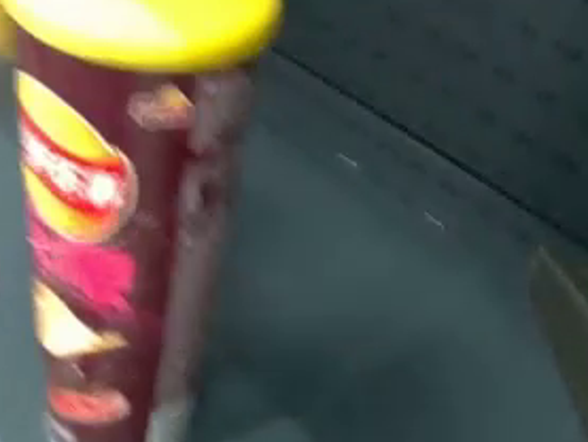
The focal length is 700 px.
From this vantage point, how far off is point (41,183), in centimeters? about 20.7 centimeters
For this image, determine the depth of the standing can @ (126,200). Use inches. about 8.0 inches
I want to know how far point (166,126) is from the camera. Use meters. about 0.188 meters
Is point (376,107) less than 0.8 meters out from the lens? yep
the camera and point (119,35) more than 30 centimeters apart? nope
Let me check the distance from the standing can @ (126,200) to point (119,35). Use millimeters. about 50 millimeters
